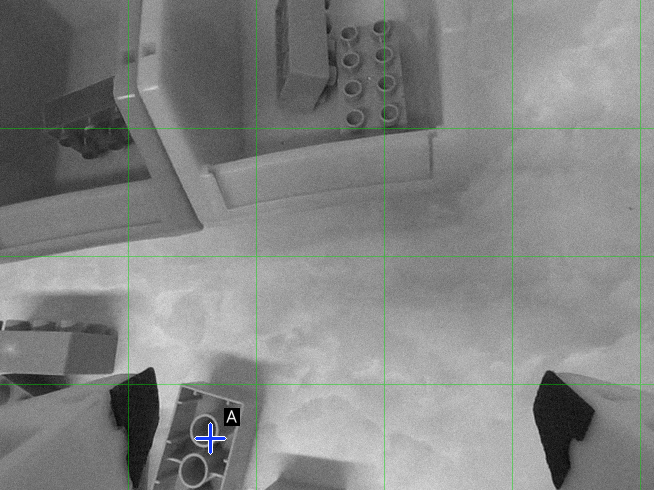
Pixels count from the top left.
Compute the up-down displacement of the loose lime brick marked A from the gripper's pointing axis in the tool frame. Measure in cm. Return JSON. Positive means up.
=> {"up_cm": -9}
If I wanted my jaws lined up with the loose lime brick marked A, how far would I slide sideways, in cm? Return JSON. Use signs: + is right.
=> {"right_cm": -6}
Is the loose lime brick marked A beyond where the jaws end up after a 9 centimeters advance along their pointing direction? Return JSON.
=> {"answer": false}
